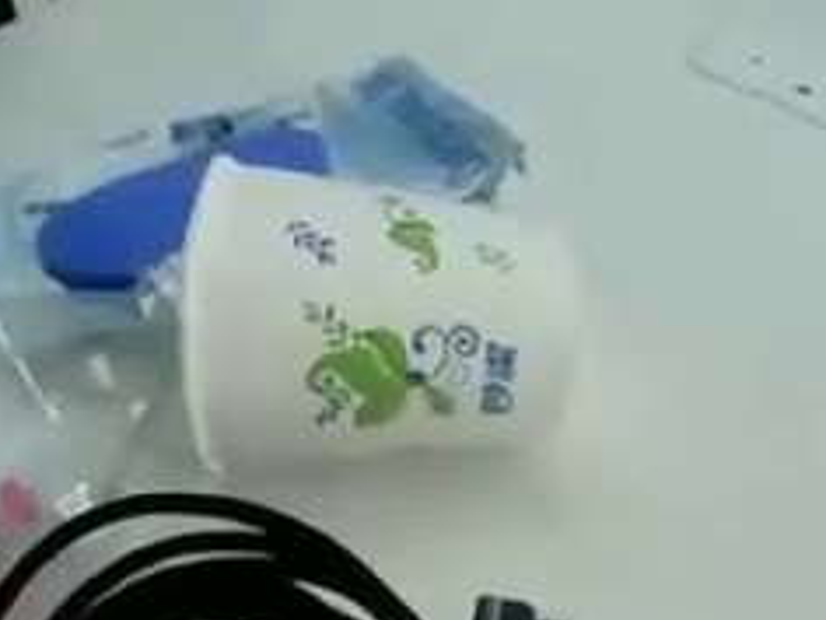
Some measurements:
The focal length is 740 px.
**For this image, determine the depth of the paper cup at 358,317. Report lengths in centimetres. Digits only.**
14.5

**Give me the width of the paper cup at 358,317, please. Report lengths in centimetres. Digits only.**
5.6

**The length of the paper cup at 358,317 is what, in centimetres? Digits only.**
8.0

